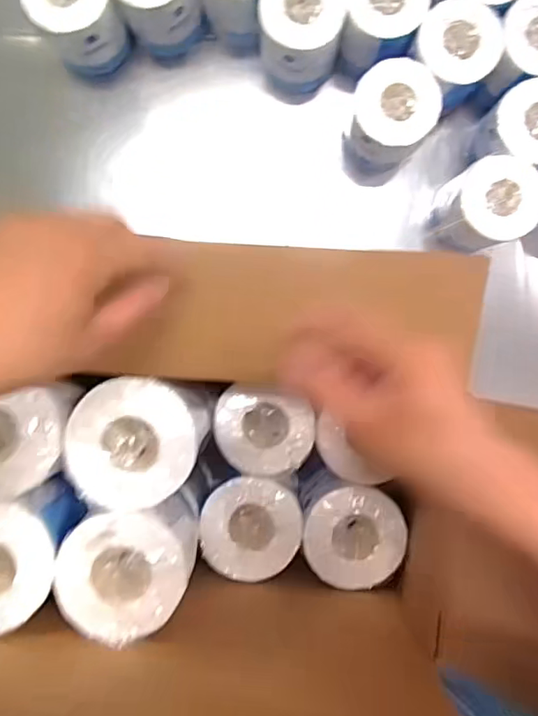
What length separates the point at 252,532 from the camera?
20.27 inches

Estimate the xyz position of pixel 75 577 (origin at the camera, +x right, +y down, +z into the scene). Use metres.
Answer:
(-0.144, 0.163, 0.406)

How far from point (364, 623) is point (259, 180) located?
2.116 feet

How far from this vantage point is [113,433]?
1.320ft

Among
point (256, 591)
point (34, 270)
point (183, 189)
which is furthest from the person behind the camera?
point (183, 189)

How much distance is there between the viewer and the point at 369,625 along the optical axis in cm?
46.4

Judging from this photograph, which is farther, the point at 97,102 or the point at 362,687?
the point at 97,102

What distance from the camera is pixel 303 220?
87.0cm

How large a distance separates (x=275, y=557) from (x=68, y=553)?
194 mm

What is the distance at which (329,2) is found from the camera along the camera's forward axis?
58.5cm

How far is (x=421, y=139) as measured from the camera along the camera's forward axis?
0.602 meters

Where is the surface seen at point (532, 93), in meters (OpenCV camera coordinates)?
(0.302, -0.304, 0.592)

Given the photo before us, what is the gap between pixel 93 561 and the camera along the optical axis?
0.407 meters

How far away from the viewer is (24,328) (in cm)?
23.6

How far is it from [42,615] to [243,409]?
8.89 inches

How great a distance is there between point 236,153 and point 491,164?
0.389 m

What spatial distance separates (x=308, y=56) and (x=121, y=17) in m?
0.244

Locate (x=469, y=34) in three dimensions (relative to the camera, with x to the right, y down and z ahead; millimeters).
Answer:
(230, -371, 589)

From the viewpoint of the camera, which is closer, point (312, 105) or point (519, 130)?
point (519, 130)

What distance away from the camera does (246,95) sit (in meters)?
0.763

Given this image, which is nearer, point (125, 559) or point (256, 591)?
point (125, 559)

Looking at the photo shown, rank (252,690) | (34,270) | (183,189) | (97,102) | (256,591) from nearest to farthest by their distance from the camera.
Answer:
1. (34,270)
2. (252,690)
3. (256,591)
4. (97,102)
5. (183,189)

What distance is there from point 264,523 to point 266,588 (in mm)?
61
